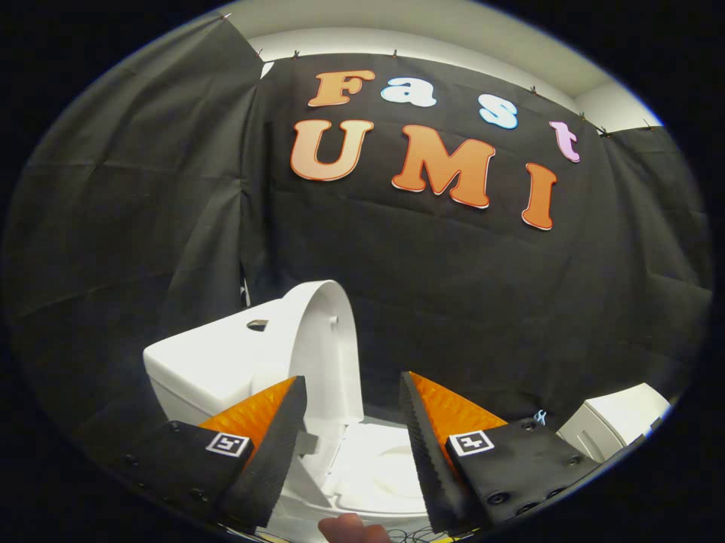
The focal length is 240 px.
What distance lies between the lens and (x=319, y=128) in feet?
3.118

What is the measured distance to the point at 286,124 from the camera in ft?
3.185

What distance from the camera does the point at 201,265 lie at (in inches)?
33.73

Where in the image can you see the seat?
(380, 467)

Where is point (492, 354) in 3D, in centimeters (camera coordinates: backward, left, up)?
(-101.0, -64.7, -46.8)

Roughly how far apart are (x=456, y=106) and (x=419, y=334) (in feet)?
4.201

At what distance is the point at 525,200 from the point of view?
0.870 m

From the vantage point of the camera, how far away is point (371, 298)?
1.078m

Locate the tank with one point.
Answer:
(207, 362)

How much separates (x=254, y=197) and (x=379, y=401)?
1.397 meters

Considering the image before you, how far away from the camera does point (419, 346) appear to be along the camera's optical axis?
107.6cm

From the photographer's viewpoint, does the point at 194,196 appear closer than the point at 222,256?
Yes

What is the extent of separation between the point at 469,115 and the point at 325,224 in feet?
3.078

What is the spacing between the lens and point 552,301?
2.984 ft

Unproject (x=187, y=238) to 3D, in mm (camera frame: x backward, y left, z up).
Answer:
(-781, 698, 155)

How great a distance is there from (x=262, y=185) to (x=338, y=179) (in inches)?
15.06

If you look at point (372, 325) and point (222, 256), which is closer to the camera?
point (222, 256)

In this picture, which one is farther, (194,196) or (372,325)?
(372,325)

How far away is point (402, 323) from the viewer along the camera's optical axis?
1072mm
